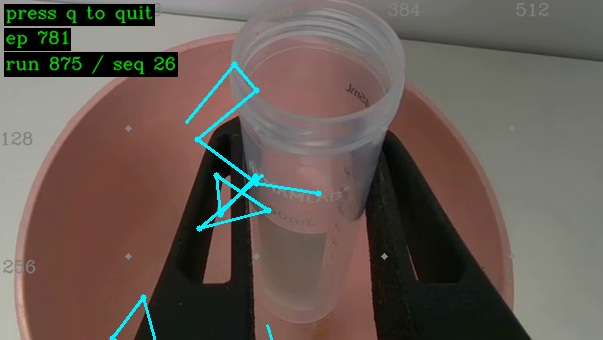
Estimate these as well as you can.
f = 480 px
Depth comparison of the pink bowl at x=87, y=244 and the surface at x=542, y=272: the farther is the surface at x=542, y=272.
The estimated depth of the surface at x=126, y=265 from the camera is 187 millimetres.
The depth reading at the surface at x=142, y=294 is 190 millimetres.
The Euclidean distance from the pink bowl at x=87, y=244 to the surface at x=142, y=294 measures 36 millimetres.
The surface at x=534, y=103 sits 273 millimetres from the camera.
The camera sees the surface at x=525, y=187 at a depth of 253 millimetres.
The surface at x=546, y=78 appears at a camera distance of 281 millimetres.
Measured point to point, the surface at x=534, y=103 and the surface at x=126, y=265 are 227 millimetres apart.
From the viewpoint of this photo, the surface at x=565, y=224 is 249 millimetres away.
